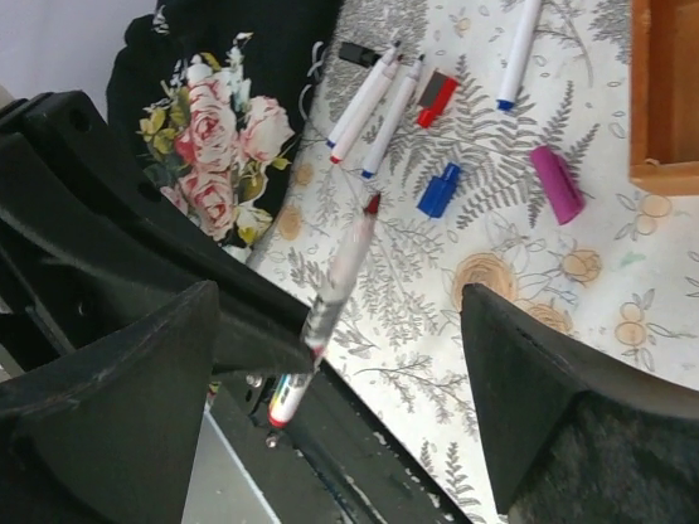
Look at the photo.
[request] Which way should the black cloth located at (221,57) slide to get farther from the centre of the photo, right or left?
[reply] left
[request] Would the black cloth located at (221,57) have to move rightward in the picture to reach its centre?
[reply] yes
